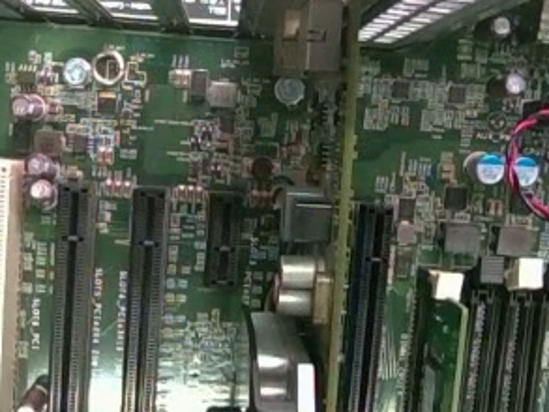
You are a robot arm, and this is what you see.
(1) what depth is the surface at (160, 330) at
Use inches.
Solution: 8.2
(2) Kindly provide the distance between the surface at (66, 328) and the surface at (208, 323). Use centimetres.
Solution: 4.0
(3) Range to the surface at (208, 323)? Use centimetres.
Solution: 20.9
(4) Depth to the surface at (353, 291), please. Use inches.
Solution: 8.2
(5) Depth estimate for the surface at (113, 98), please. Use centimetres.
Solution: 20.2
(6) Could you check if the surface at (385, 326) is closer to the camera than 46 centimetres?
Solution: yes
